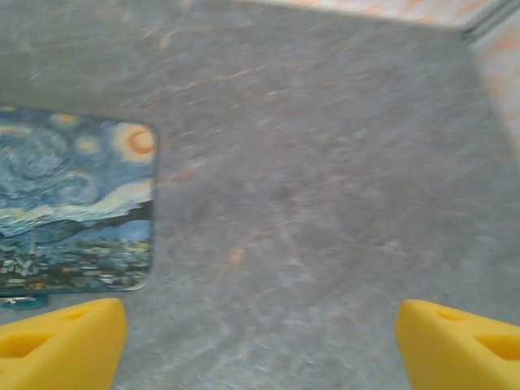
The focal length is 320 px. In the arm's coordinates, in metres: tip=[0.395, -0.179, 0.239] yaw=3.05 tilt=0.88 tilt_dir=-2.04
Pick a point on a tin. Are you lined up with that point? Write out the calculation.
Tin: pixel (73, 203)
Spot straight below the gripper: (162, 313)
Error right in the image ≈ -0.076 m
Error up in the image ≈ 0.071 m
Image right, in the arm's axes = (cos(yaw), sin(yaw)) = (cos(3.05), sin(3.05)) = (-0.996, 0.091)
Image up, in the arm's axes = (-sin(yaw), cos(yaw)) = (-0.091, -0.996)
Move = error right × image right + error up × image up = -0.076 × (-0.996, 0.091) + 0.071 × (-0.091, -0.996) = (0.069, -0.078) m
Target = tip + move = (0.395, -0.179) + (0.069, -0.078) = (0.464, -0.257) m
Length of the move = √(0.069² + (-0.078)²) = 0.104 m
Lined up (within 0.02 m)? 0.104 ≥ 0.02, so no
